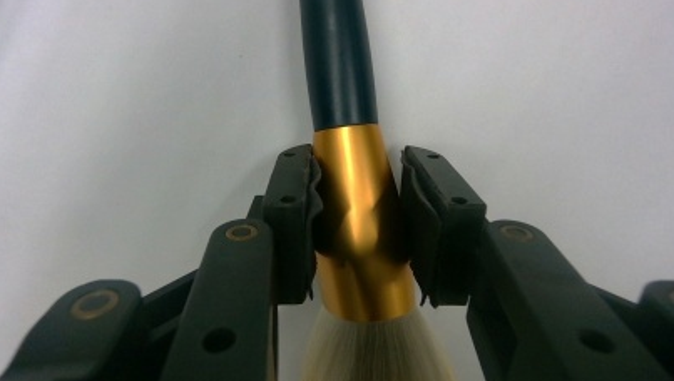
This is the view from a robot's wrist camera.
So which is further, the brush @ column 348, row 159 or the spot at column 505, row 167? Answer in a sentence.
As for the brush @ column 348, row 159 and the spot at column 505, row 167, the farther away is the spot at column 505, row 167.
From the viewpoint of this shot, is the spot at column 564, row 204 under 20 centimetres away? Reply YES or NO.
YES
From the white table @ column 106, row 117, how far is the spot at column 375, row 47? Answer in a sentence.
Measured in 3D, the distance from the white table @ column 106, row 117 to the spot at column 375, row 47 is 8.1 centimetres.
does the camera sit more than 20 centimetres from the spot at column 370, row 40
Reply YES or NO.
NO
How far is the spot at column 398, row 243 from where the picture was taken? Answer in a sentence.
Looking through the camera, the spot at column 398, row 243 is about 9.3 centimetres away.
